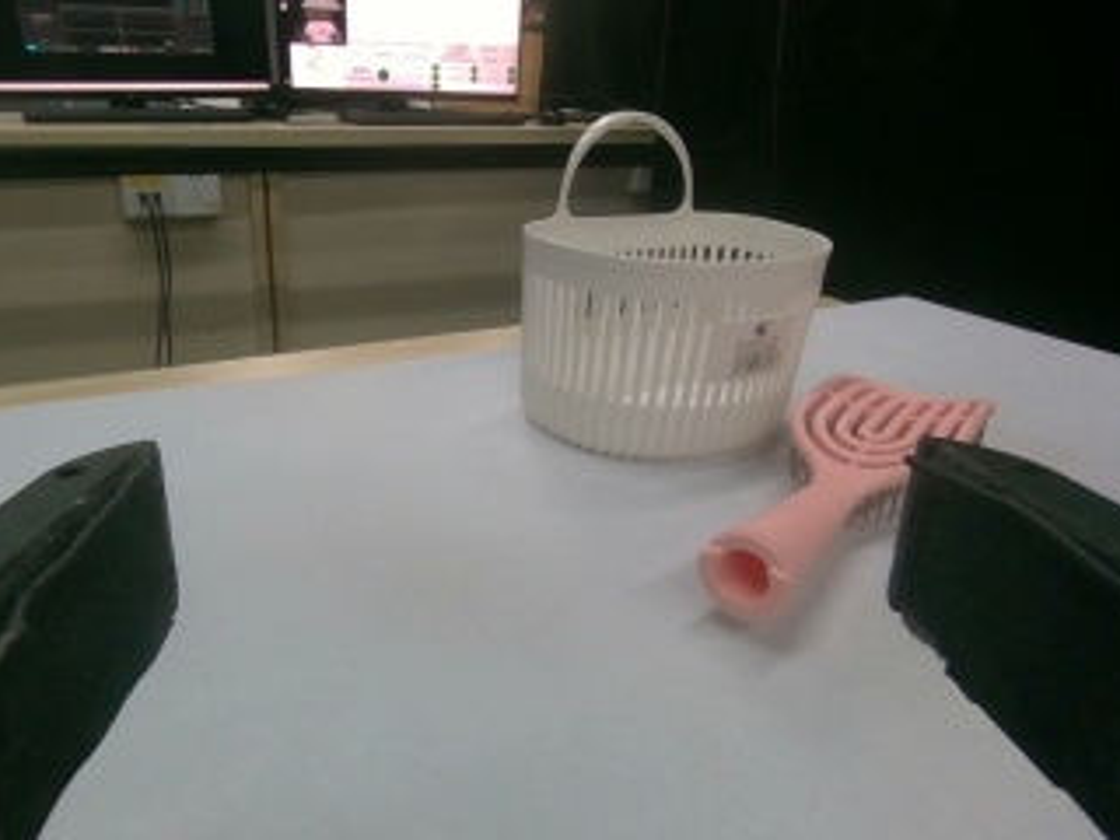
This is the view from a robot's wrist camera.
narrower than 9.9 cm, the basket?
No
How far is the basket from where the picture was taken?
About 33.1 cm
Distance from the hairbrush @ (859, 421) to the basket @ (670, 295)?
About 10.9 cm
